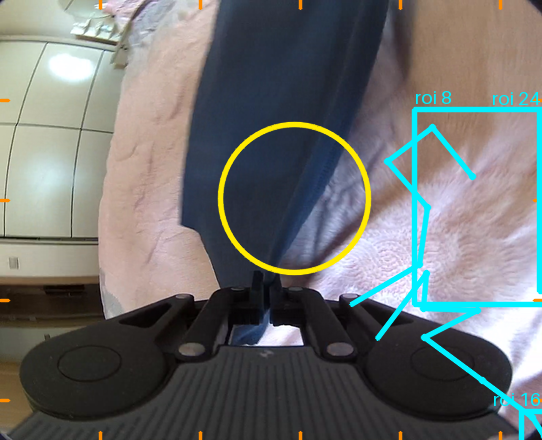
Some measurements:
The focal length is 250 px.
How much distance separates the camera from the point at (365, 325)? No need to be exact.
The point at (365, 325) is at a depth of 7 cm.

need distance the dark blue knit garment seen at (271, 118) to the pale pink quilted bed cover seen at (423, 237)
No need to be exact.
The dark blue knit garment seen at (271, 118) and the pale pink quilted bed cover seen at (423, 237) are 12 cm apart.

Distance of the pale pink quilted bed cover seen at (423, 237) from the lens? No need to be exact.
The distance from the camera to the pale pink quilted bed cover seen at (423, 237) is 11 cm.

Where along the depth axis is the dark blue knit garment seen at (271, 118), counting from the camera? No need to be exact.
The camera is separated from the dark blue knit garment seen at (271, 118) by 16 cm.

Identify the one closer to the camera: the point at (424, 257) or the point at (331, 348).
Between the point at (331, 348) and the point at (424, 257), the nearer to the camera turns out to be the point at (331, 348).

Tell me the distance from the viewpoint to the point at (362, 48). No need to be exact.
The camera is separated from the point at (362, 48) by 11 cm.

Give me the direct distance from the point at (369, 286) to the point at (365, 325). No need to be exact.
From the point at (369, 286) to the point at (365, 325) it is 7 cm.

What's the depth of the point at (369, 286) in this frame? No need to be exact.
In this image, the depth of the point at (369, 286) is roughly 13 cm.

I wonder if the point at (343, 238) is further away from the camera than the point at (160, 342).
Yes.

